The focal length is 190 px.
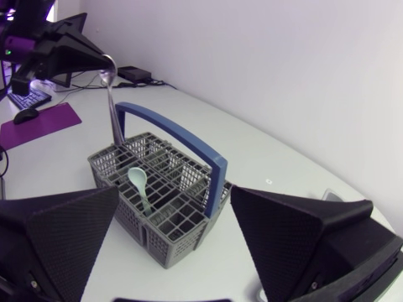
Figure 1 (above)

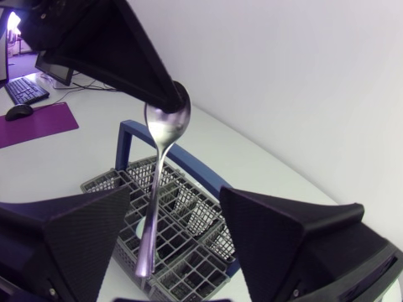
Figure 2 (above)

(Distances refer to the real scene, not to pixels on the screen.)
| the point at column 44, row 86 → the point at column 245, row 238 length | 111.5 centimetres. |
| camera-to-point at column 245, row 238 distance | 8.2 centimetres. |
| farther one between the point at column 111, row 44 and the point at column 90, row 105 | The point at column 90, row 105. |
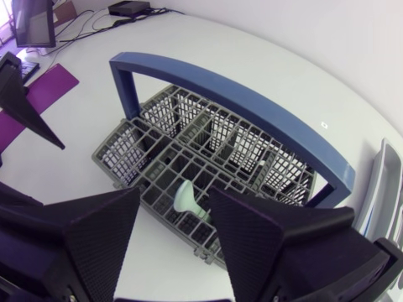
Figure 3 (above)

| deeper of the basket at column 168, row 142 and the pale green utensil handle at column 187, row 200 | The basket. |
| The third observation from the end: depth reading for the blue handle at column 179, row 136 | 22.3 centimetres. |
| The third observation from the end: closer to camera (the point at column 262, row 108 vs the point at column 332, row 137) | The point at column 332, row 137. |
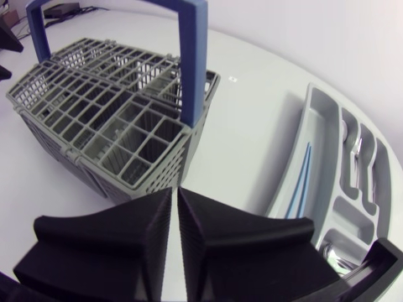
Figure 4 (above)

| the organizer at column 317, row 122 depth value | 37.2 centimetres. |
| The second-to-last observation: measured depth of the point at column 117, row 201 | 7.6 centimetres. |
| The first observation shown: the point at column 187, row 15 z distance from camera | 77.3 centimetres. |
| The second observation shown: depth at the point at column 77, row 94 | 71.8 centimetres. |
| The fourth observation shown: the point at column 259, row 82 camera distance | 41.1 centimetres. |
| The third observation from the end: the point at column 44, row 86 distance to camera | 71.4 centimetres. |
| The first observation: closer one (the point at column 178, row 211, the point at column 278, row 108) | The point at column 178, row 211. |
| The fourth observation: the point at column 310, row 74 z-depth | 51.3 centimetres. |
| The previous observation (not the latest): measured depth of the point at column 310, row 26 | 43.2 centimetres. |
